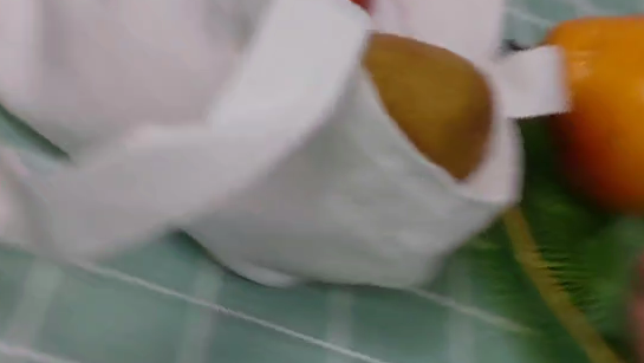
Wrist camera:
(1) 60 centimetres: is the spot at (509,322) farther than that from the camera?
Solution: no
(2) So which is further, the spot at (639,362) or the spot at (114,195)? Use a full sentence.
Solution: Of the pair the spot at (639,362) and the spot at (114,195), the one farther out is the spot at (639,362).
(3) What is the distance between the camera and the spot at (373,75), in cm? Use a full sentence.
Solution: Along the camera's viewing axis, the spot at (373,75) is 31.2 centimetres out.
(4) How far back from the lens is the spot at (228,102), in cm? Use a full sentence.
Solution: Relative to the camera, the spot at (228,102) sits at a depth of 24.7 centimetres.
